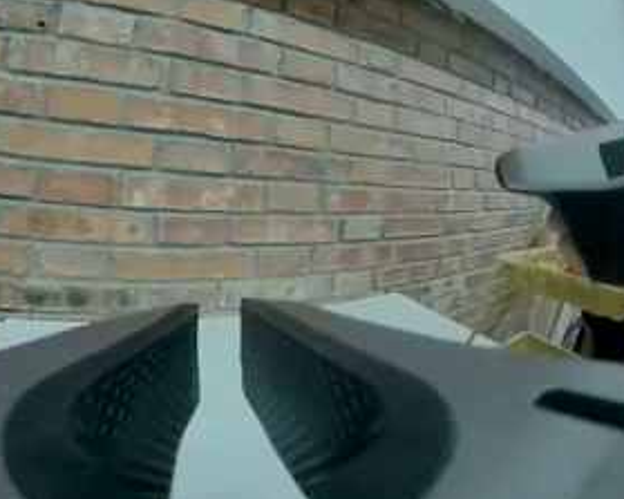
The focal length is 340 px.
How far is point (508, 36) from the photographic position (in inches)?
31.33

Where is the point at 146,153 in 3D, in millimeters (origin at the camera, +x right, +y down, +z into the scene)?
(-234, -129, 429)

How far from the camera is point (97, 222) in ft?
1.383

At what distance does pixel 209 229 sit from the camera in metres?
0.527

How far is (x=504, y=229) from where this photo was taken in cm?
113.8

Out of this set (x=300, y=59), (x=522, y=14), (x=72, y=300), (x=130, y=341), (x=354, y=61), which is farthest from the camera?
(x=522, y=14)

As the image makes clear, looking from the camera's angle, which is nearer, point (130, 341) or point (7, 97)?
point (130, 341)

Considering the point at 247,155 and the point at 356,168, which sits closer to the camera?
the point at 247,155

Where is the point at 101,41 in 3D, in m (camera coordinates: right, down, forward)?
(-0.279, -0.271, 0.334)

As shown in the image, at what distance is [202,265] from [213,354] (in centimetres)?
14.1

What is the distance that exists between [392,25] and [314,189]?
395 millimetres

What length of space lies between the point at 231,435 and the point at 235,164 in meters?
0.372

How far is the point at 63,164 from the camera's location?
0.367 metres

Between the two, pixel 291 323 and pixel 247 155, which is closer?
pixel 291 323

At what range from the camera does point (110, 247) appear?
445mm

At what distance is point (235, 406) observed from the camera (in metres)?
0.413

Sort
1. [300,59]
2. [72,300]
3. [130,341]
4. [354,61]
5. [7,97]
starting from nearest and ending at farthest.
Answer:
[130,341] → [7,97] → [72,300] → [300,59] → [354,61]

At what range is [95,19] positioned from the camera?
0.317 metres

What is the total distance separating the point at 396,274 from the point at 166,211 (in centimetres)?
56.0

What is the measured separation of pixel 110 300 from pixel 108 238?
103 mm

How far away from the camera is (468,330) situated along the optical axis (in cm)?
70.0

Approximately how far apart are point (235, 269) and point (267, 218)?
0.103m

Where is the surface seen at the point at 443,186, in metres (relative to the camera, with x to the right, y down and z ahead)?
(0.335, -0.143, 0.859)
